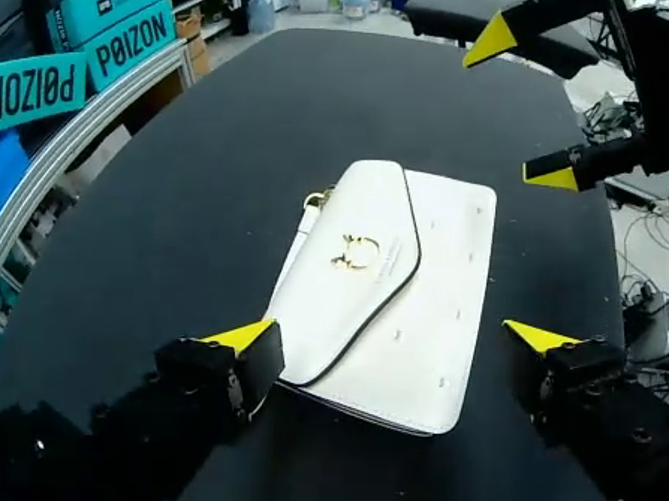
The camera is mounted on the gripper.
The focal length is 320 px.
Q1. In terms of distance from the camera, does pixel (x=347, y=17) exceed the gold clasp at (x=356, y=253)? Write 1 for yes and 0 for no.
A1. 1

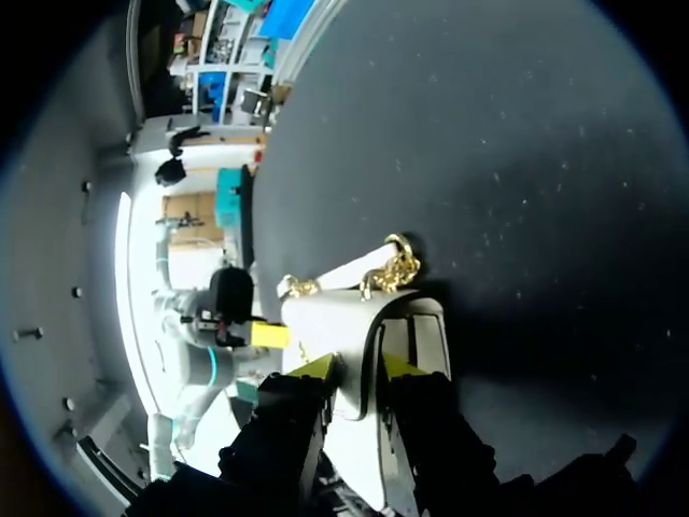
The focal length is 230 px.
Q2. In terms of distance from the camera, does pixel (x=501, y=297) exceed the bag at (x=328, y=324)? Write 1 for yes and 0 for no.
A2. 0

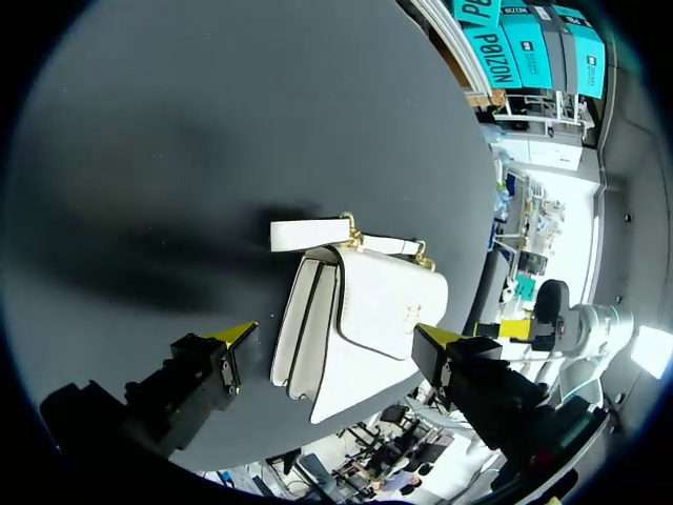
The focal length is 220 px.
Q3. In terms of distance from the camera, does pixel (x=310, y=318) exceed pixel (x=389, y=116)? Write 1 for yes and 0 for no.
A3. 0

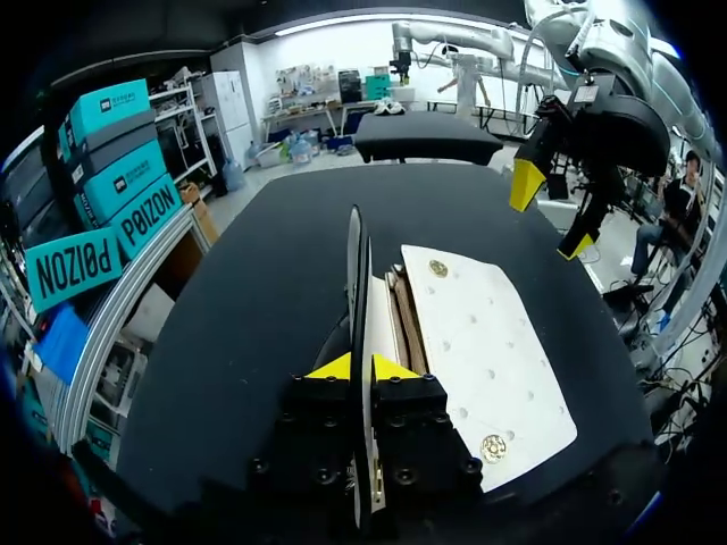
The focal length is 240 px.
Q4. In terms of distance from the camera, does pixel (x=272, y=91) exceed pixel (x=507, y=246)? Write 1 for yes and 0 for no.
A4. 1

